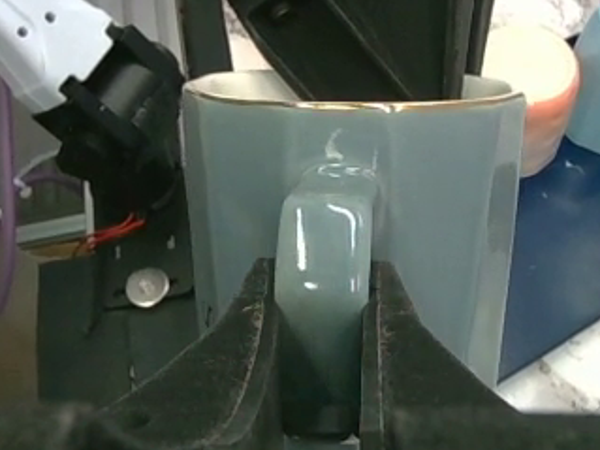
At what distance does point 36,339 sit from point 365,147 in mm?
445

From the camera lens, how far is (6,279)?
55.1 centimetres

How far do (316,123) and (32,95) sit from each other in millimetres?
347

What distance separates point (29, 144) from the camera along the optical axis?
0.618 metres

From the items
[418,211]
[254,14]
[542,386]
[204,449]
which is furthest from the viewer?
[542,386]

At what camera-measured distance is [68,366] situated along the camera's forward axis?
522 millimetres

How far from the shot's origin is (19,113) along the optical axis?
63.2 cm

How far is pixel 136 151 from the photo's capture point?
470 millimetres

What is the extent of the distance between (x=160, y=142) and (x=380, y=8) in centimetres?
32.1

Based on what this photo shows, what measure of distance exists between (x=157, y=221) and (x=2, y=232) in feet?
0.371

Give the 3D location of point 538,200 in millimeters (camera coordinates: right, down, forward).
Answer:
(183, -19, 554)

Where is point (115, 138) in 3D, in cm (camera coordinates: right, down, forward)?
(-11.1, -5.3, 45.7)

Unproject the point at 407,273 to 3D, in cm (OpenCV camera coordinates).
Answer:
(2.3, 1.0, 15.4)

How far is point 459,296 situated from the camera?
16.1 centimetres

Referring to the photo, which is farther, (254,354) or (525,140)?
(525,140)

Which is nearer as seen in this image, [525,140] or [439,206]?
[439,206]

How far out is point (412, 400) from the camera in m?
0.081

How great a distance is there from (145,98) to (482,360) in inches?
13.68

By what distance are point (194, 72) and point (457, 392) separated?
0.595m

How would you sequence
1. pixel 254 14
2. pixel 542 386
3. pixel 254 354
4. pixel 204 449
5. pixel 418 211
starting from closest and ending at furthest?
pixel 204 449 → pixel 254 354 → pixel 418 211 → pixel 254 14 → pixel 542 386

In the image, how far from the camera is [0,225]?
22.58 inches

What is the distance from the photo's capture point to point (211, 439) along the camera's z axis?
6.9 centimetres
